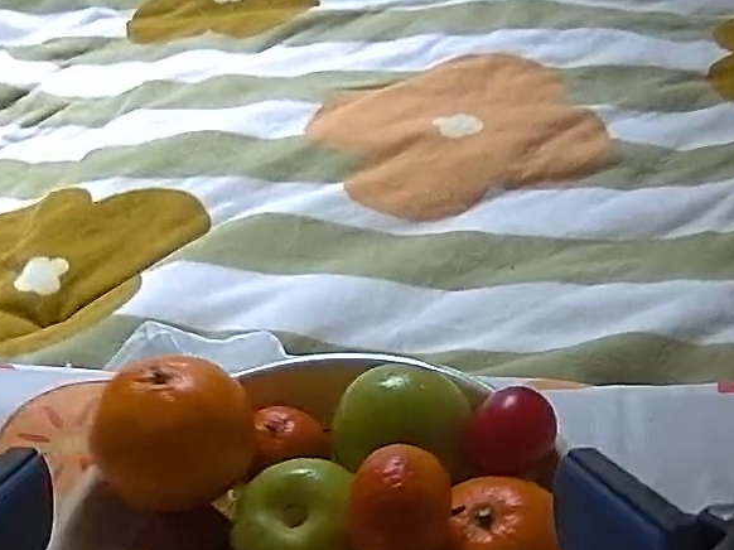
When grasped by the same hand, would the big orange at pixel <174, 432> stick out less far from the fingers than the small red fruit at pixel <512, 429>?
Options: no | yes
no
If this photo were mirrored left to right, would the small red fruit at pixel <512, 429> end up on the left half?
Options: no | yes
yes
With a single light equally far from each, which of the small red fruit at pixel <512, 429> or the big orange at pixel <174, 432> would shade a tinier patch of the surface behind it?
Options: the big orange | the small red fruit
the small red fruit
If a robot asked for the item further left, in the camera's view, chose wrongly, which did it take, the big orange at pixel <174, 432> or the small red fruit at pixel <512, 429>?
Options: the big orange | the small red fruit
the small red fruit
